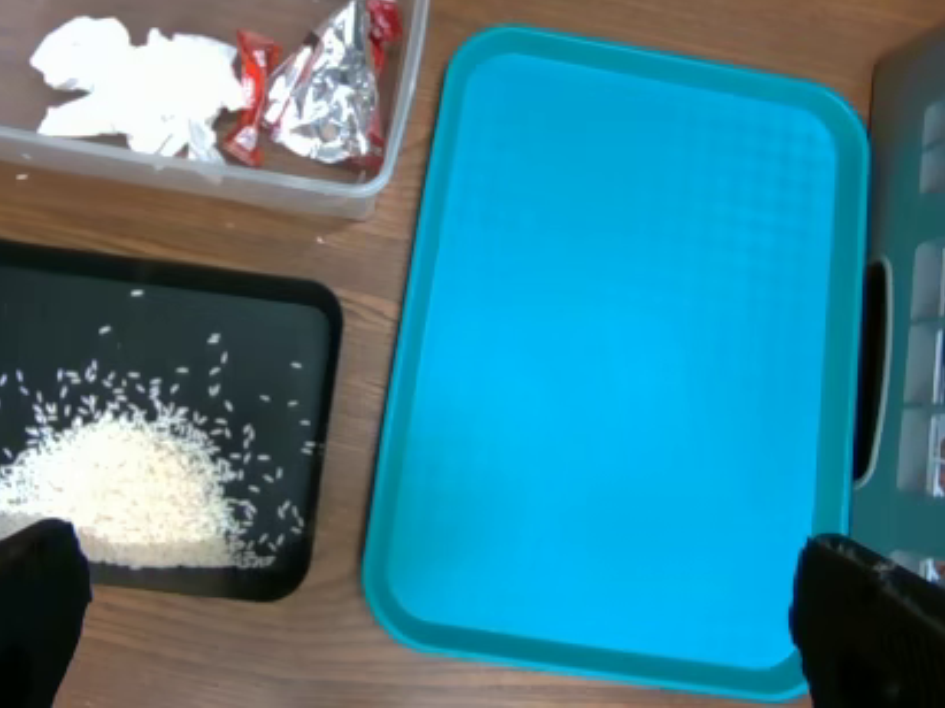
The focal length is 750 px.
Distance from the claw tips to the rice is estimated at 17 inches.
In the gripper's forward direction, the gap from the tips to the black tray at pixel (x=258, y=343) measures 14 inches.
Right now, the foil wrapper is 17 inches from the gripper tips.
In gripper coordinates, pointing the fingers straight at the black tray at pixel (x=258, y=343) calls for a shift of 5 inches left and 7 inches down.
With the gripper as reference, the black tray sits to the left.
